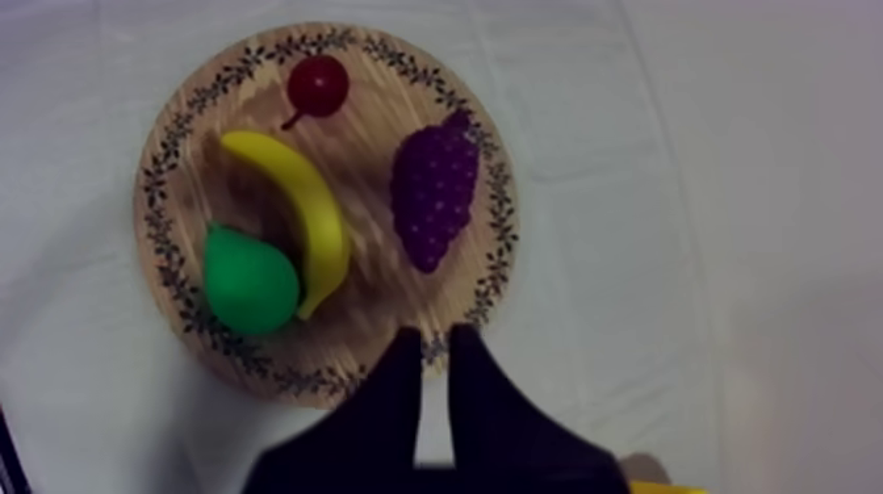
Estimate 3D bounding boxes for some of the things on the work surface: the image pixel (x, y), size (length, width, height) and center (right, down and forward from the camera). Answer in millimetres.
- yellow object: [325, 267], [142, 56, 32], [-108, -26, 357] mm

